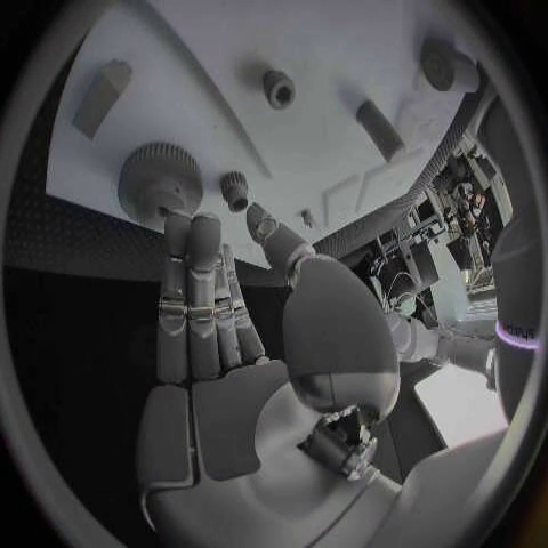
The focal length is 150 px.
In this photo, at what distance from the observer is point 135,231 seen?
113 mm

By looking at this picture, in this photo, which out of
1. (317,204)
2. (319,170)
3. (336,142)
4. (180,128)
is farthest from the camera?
(317,204)

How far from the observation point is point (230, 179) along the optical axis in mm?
109

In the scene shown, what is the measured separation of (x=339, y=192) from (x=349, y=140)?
0.077 m

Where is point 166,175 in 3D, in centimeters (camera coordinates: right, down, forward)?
(-6.2, -4.7, 7.3)

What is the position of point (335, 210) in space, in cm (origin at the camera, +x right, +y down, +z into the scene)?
(9.9, -7.6, 21.4)

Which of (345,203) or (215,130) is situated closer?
(215,130)

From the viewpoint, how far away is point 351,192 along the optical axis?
180 mm

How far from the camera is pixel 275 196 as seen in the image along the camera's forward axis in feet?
0.512

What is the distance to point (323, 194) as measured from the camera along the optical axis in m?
0.180

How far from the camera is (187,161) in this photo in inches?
3.09

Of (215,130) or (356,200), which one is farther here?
(356,200)

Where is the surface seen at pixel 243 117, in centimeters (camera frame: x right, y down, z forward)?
(-1.4, -6.6, 6.4)

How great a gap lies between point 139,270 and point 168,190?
15.3 cm

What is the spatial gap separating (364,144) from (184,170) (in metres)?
0.148

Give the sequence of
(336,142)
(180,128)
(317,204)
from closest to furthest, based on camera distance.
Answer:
1. (180,128)
2. (336,142)
3. (317,204)

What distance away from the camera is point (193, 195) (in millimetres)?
94

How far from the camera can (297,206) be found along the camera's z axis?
0.607ft

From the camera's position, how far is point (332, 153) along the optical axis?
10.9cm

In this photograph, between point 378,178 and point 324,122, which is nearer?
point 324,122

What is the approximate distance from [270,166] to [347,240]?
1.365 feet

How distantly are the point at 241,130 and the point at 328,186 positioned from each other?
12.3 centimetres

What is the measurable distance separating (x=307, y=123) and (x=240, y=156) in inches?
2.01
